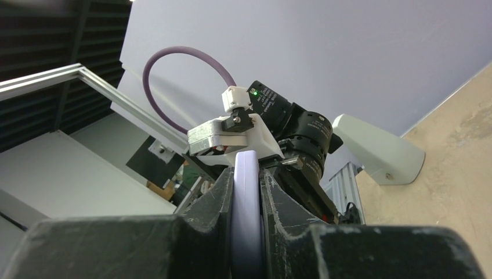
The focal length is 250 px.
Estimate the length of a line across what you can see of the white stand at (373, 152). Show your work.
Actual span: about 10.7 cm
Edge pixels: (365, 171), (384, 130)
Apparent span = sqrt((384 - 365)^2 + (171 - 130)^2) = 45 px
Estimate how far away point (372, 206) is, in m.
0.61
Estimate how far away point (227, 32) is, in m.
0.77
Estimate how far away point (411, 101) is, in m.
0.68
